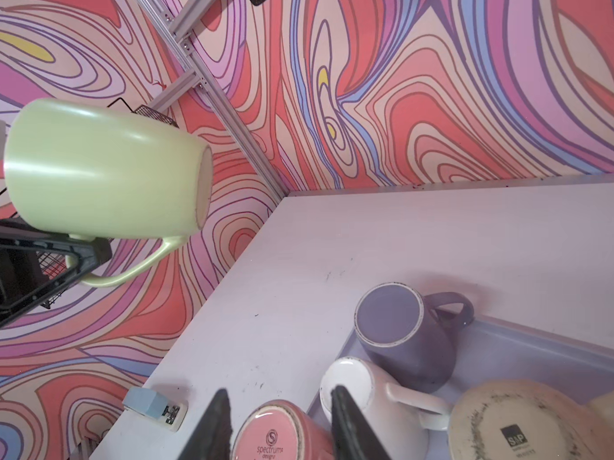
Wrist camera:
As the wrist camera sees it, which direction, right or left, brings the gripper toward contact with the white mug at column 391, row 404?
right

Nudge the green mug at column 107, row 173 a little rightward in the picture: are the white mug at column 391, row 404 and the green mug at column 107, row 173 then further apart or closer together?
closer together

If the arm must grab whichever item is horizontally nearer the left edge of the image, which does it take, the green mug at column 107, row 173 or the purple mug at column 400, row 330?
the green mug

Suppose the wrist-camera picture is spun 180 degrees. Of the white mug at column 391, row 404 or the green mug at column 107, row 173, which ends up closer to the image's bottom?
the green mug

Suppose a grasp at the current spot misses the purple mug at column 400, row 330. Seen from the camera, which side of the empty grasp is the purple mug at column 400, row 330 on, right or left?
right

Which of the white mug at column 391, row 404 or the green mug at column 107, row 173 would a ball rolled straight from the camera at constant speed hit first, if aimed at each in turn?
the green mug

